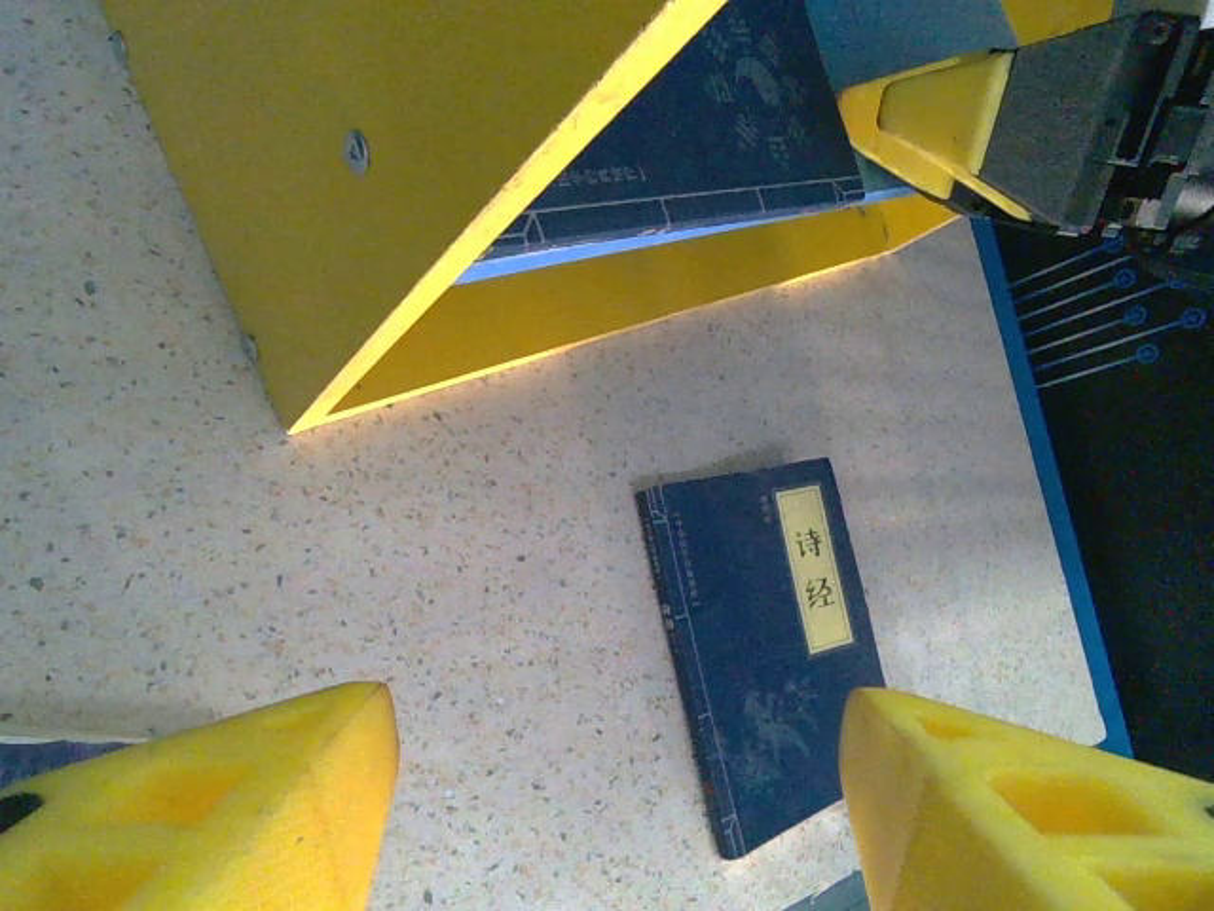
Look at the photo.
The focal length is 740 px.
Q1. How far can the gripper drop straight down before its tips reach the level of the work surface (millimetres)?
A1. 216

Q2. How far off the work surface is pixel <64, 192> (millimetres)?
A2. 0

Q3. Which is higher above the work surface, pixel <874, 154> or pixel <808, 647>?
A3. pixel <874, 154>

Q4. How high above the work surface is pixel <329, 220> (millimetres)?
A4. 109

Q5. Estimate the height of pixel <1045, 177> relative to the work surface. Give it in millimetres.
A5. 219

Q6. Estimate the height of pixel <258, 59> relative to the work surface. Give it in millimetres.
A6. 109

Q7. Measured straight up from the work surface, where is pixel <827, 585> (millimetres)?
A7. 24

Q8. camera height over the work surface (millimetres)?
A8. 296

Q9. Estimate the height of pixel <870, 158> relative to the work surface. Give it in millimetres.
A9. 156

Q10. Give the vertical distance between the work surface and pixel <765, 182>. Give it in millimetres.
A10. 156

